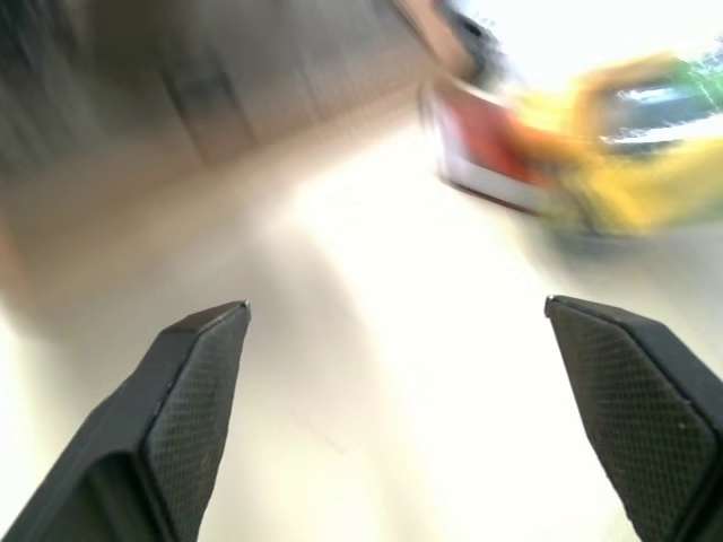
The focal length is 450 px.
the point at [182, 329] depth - 3 inches.
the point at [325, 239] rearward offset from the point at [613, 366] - 8 inches.
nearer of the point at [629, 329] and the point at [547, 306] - The point at [629, 329].
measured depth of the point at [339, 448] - 8 inches.
